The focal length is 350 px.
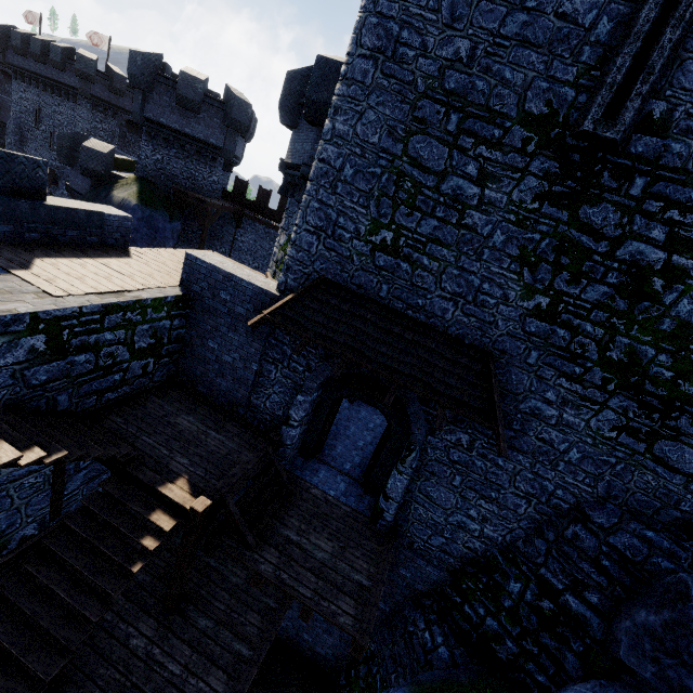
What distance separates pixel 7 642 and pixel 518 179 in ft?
38.3

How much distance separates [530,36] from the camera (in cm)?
618

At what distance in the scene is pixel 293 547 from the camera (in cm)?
795

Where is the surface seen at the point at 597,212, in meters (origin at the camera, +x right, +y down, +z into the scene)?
(4.67, -2.49, 6.45)

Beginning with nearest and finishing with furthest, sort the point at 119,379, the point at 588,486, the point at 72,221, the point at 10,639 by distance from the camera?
the point at 10,639 < the point at 588,486 < the point at 119,379 < the point at 72,221

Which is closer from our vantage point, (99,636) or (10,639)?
(10,639)

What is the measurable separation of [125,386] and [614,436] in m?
11.4

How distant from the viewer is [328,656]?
11.2m

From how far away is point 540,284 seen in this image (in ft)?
23.0

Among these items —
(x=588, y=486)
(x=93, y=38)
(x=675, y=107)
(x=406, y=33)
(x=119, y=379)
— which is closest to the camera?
(x=675, y=107)

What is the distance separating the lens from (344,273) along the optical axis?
8.27 m

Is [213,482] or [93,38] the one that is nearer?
[213,482]

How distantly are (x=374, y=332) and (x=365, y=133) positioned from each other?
169 inches

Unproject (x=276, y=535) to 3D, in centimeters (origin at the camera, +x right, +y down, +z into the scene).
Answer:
(-163, 440, 806)

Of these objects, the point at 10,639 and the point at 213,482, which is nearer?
the point at 10,639

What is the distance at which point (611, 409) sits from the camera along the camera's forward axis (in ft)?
23.4

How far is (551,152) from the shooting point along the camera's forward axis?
646 cm

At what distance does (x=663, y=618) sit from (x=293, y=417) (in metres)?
8.14

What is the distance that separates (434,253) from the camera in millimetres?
7523

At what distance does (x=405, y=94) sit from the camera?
7012 millimetres

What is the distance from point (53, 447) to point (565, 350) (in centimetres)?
967

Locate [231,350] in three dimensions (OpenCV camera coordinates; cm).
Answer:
(-323, 11, 970)

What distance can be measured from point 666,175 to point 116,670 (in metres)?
13.8
